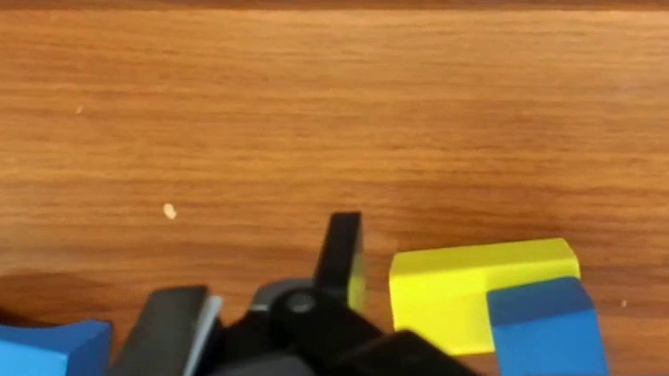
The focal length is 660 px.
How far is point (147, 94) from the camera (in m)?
0.240
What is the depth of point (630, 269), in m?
0.238
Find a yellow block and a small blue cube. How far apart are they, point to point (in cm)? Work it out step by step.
Yellow block: pixel (441, 290), depth ~ 21.0 cm
Small blue cube: pixel (548, 338), depth ~ 18.0 cm
Offset across the image ~ 3.0 cm
Depth offset = 21.0 - 18.0 = 3.0 cm
Straight-line distance = sqrt(offset across the image**2 + depth offset**2) = sqrt(3.0**2 + 3.0**2) = 4.2 cm
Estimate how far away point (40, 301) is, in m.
0.253
